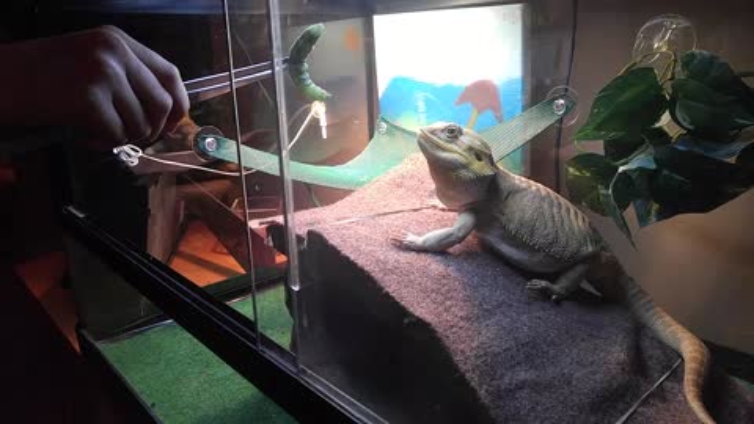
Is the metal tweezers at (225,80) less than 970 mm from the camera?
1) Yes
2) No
1
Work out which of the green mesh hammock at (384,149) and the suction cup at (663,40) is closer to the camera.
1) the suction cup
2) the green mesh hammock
1
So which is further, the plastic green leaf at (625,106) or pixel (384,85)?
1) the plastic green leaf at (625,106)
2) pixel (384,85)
2
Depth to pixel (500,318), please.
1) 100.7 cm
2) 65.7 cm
2
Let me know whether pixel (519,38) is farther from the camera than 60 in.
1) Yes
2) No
2
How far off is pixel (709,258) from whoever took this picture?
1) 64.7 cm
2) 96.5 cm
1
